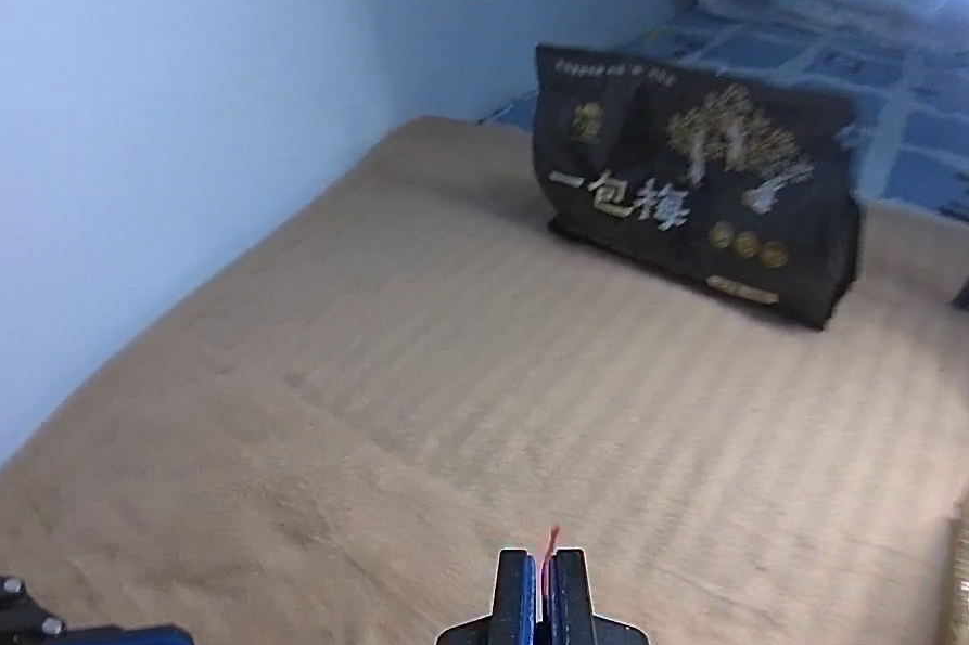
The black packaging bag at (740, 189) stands 13.4 cm high.
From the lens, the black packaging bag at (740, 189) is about 38.3 cm away.
